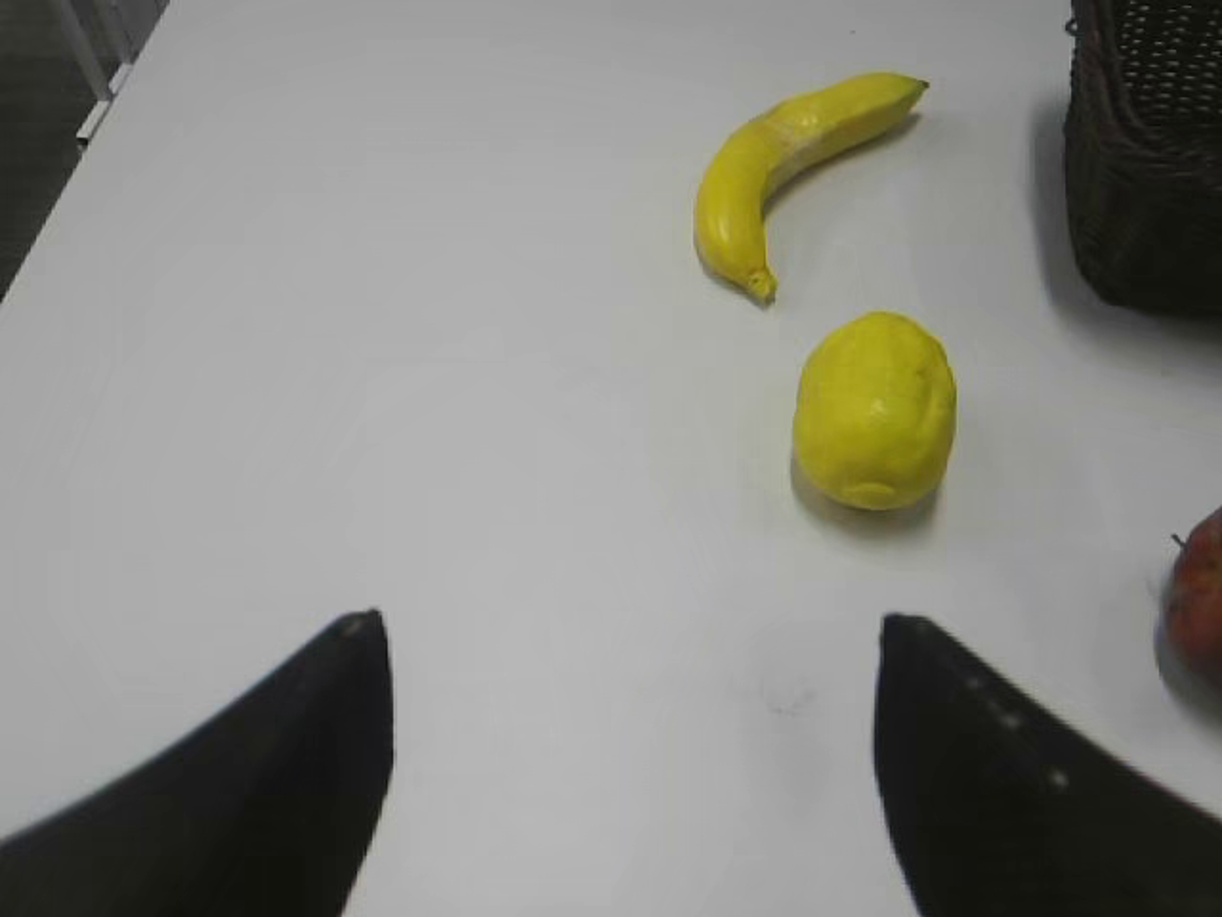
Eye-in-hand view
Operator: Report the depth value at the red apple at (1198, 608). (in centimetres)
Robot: roughly 30.0 centimetres
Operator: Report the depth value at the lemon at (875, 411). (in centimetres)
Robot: roughly 33.3 centimetres
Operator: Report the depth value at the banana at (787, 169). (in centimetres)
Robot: roughly 47.7 centimetres
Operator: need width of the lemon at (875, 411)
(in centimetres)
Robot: roughly 5.6 centimetres
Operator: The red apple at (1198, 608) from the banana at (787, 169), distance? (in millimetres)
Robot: roughly 276 millimetres
